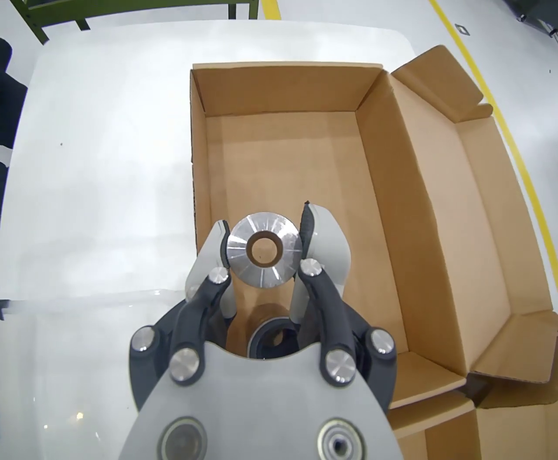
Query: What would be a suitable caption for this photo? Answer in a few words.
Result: Robot gripper holding a metal ring over a cardboard box
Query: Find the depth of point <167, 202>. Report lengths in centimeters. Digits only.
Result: 23.4
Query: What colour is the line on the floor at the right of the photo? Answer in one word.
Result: Yellow
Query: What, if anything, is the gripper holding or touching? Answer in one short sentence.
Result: The gripper is holding a round, shiny metal part with a hole in its centre.
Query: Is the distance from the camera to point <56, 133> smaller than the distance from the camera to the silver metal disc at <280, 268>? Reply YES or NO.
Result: NO.
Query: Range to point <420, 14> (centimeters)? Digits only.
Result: 127.4
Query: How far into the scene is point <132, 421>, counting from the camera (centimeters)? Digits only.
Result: 18.2
